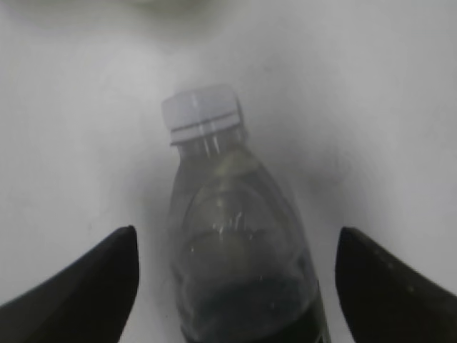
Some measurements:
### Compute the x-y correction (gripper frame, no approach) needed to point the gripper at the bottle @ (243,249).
0.4 cm to the right and 2.3 cm down

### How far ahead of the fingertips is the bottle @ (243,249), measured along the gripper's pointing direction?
~3.9 cm

